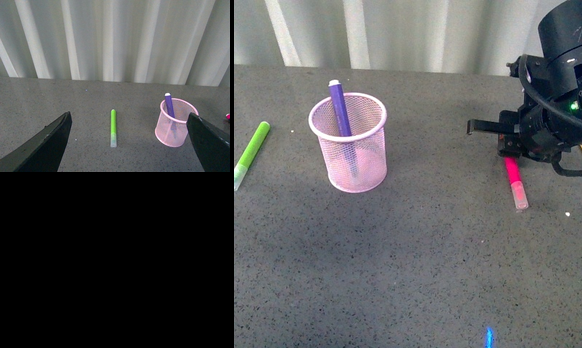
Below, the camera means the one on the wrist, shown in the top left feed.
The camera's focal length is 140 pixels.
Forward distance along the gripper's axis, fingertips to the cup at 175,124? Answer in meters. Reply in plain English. For the fingertips to be even with the cup at 175,124, the arm must advance 0.169 meters.
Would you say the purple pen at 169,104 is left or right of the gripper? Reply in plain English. Compared with the jaws, the purple pen at 169,104 is off to the right.
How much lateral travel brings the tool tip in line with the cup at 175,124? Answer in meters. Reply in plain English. To line the gripper up with the cup at 175,124, it needs to move 0.132 meters to the right.
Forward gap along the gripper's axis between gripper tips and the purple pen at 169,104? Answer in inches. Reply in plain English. Along the gripper's pointing direction, the purple pen at 169,104 lies ahead of the fingertips by 8.8 inches.
